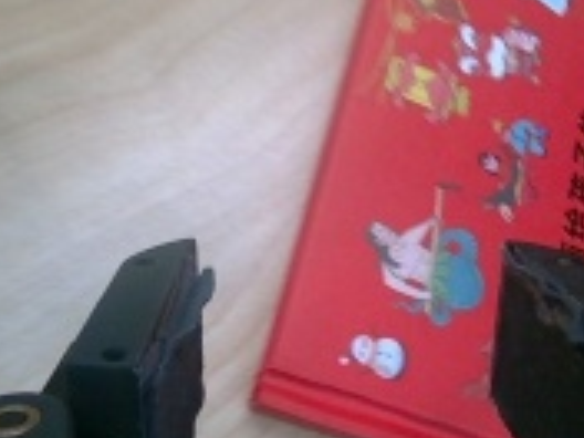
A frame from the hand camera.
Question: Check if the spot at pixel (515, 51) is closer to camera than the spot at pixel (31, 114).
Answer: No.

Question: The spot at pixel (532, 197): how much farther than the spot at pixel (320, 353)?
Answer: Estimated 3.4 cm.

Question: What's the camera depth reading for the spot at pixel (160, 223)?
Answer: Its depth is about 18.1 cm.

